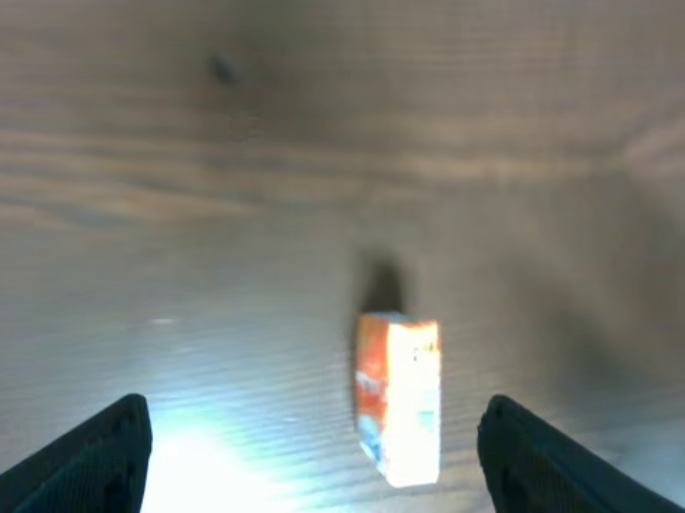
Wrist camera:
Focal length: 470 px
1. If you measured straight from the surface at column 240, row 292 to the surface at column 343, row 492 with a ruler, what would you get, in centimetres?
12.2 cm
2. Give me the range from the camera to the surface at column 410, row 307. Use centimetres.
26.3 cm
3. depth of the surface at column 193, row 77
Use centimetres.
23.1 cm
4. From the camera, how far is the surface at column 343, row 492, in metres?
0.251 m
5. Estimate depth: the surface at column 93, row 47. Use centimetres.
21.8 cm
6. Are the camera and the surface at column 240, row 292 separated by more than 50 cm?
No
